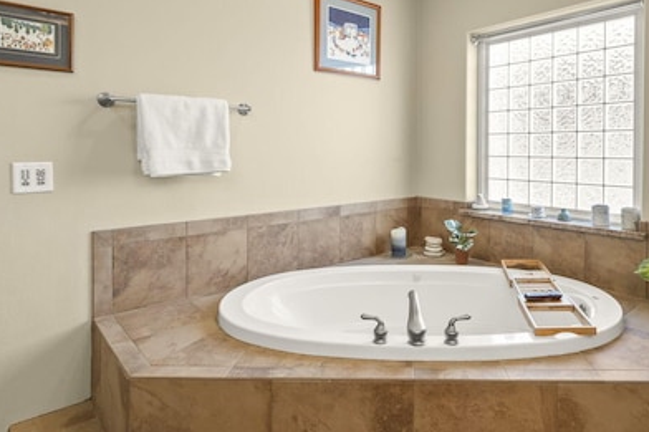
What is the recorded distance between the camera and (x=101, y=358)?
2061 millimetres

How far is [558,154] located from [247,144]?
68.8 inches

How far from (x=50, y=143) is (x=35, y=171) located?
122 mm

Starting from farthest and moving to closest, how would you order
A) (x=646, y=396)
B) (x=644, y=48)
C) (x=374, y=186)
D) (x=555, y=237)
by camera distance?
(x=374, y=186), (x=555, y=237), (x=644, y=48), (x=646, y=396)

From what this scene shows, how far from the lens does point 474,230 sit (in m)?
2.79

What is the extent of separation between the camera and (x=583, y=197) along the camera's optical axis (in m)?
2.36

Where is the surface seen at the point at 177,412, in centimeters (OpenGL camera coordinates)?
(-44, -62, -163)

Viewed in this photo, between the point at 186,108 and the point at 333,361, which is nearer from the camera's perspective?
the point at 333,361

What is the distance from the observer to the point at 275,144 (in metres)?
2.61

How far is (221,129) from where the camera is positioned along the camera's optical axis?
2.28 metres

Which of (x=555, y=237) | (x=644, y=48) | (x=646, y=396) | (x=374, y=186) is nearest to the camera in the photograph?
(x=646, y=396)

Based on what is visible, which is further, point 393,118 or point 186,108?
point 393,118

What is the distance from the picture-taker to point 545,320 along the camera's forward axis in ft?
6.01

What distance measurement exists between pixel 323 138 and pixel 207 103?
77 cm

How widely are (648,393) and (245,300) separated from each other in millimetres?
1591

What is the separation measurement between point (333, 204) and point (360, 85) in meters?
0.78

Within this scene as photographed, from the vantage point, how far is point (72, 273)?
214cm

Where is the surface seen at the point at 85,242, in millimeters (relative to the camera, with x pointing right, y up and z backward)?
(-970, -95, -2146)

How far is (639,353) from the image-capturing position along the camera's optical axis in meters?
1.53

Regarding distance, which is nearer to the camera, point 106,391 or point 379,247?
point 106,391

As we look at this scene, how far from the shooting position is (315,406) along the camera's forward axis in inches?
60.2

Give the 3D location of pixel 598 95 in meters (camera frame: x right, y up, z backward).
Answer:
(1.48, 0.65, -2.23)

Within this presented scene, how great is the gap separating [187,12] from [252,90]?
0.46m
